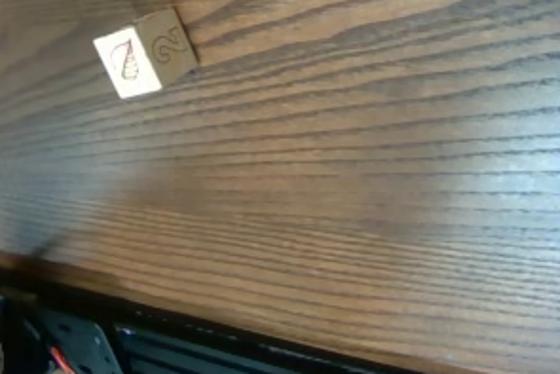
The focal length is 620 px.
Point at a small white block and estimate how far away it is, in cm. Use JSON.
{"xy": [147, 54], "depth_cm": 27.0}
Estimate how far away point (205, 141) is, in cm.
32.2
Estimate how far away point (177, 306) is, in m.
0.409
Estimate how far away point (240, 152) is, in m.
0.312
